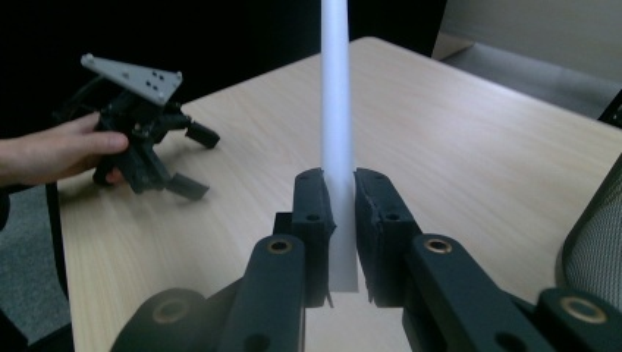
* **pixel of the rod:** [338, 110]
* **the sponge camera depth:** no sponge in view
